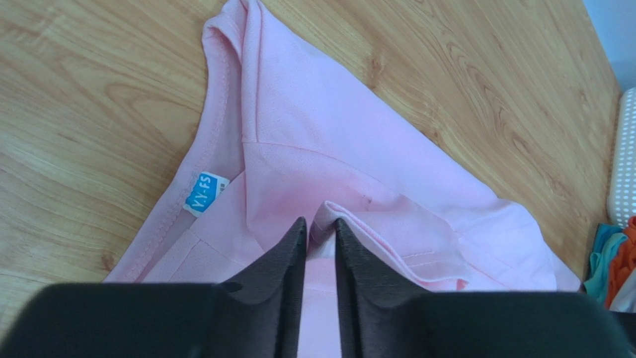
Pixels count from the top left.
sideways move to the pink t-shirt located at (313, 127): Left: 0.5 cm.
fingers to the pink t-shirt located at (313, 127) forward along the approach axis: 8.1 cm.
